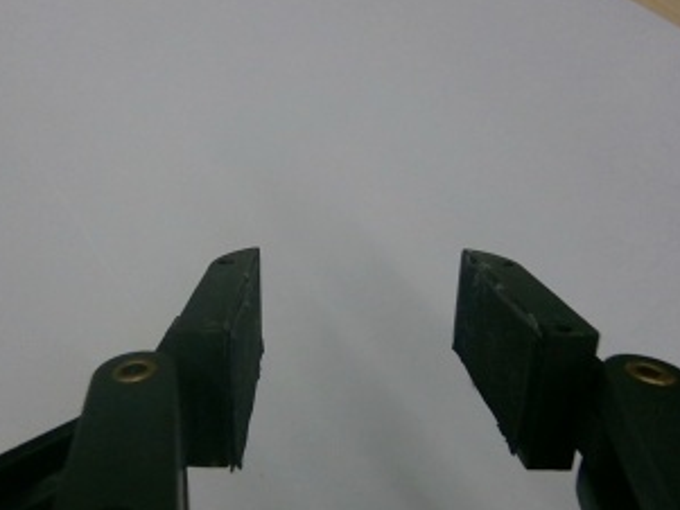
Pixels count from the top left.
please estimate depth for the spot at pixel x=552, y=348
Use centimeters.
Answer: 7.3 centimeters
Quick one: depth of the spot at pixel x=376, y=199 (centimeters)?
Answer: 24.2 centimeters
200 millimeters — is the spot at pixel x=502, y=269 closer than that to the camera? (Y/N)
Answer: Y
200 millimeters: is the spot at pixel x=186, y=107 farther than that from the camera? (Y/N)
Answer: Y
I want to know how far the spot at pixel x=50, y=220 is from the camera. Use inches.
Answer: 8.5 inches
